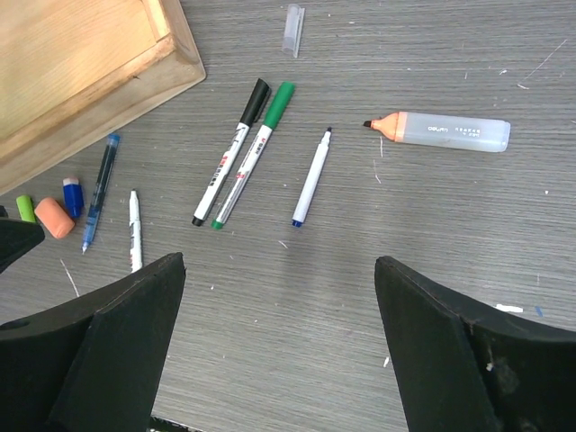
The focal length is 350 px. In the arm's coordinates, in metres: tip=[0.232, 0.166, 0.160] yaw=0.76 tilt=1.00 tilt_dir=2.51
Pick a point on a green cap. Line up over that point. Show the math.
Green cap: at (283, 96)
Going straight down, the gripper lands at: (329, 259)
Gap right in the image: about -0.035 m
Gap up in the image: about 0.138 m
Image right, in the arm's axes = (cos(yaw), sin(yaw)) = (cos(0.76), sin(0.76)) = (0.725, 0.689)
Image up, in the arm's axes = (-sin(yaw), cos(yaw)) = (-0.689, 0.725)
Move = gap right * image right + gap up * image up = -0.035 * (0.725, 0.689) + 0.138 * (-0.689, 0.725) = (-0.120, 0.076) m
Goal = tip + move = (0.232, 0.166) + (-0.120, 0.076) = (0.112, 0.242) m
Length of the move = sqrt((-0.120)^2 + 0.076^2) = 0.142 m
Lined up before the move (within 0.02 m)? 0.142 >= 0.02, so no
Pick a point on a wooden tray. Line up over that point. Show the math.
Wooden tray: at (88, 65)
Going straight down, the gripper lands at: (329, 259)
Gap right in the image: about -0.243 m
Gap up in the image: about 0.201 m
Image right, in the arm's axes = (cos(yaw), sin(yaw)) = (cos(0.76), sin(0.76)) = (0.725, 0.689)
Image up, in the arm's axes = (-sin(yaw), cos(yaw)) = (-0.689, 0.725)
Move = gap right * image right + gap up * image up = -0.243 * (0.725, 0.689) + 0.201 * (-0.689, 0.725) = (-0.315, -0.022) m
Goal = tip + move = (0.232, 0.166) + (-0.315, -0.022) = (-0.083, 0.144) m
Length of the move = sqrt((-0.315)^2 + (-0.022)^2) = 0.316 m
Lined up before the move (within 0.02 m)? 0.316 >= 0.02, so no
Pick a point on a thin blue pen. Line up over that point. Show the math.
Thin blue pen: at (104, 173)
Going straight down, the gripper lands at: (329, 259)
Gap right in the image: about -0.220 m
Gap up in the image: about 0.086 m
Image right, in the arm's axes = (cos(yaw), sin(yaw)) = (cos(0.76), sin(0.76)) = (0.725, 0.689)
Image up, in the arm's axes = (-sin(yaw), cos(yaw)) = (-0.689, 0.725)
Move = gap right * image right + gap up * image up = -0.220 * (0.725, 0.689) + 0.086 * (-0.689, 0.725) = (-0.219, -0.089) m
Goal = tip + move = (0.232, 0.166) + (-0.219, -0.089) = (0.013, 0.077) m
Length of the move = sqrt((-0.219)^2 + (-0.089)^2) = 0.236 m
Lined up before the move (within 0.02 m)? 0.236 >= 0.02, so no
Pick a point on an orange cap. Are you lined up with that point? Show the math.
Orange cap: at (57, 220)
Going straight down, the gripper lands at: (329, 259)
Gap right in the image: about -0.266 m
Gap up in the image: about 0.039 m
Image right, in the arm's axes = (cos(yaw), sin(yaw)) = (cos(0.76), sin(0.76)) = (0.725, 0.689)
Image up, in the arm's axes = (-sin(yaw), cos(yaw)) = (-0.689, 0.725)
Move = gap right * image right + gap up * image up = -0.266 * (0.725, 0.689) + 0.039 * (-0.689, 0.725) = (-0.220, -0.155) m
Goal = tip + move = (0.232, 0.166) + (-0.220, -0.155) = (0.012, 0.011) m
Length of the move = sqrt((-0.220)^2 + (-0.155)^2) = 0.269 m
Lined up (within 0.02 m)? 0.269 >= 0.02, so no
